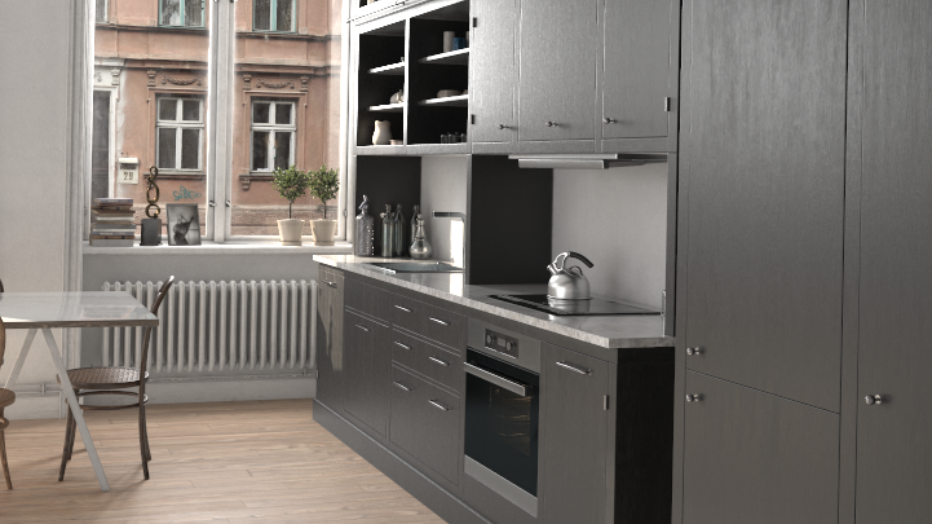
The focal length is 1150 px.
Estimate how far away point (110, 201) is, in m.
6.954
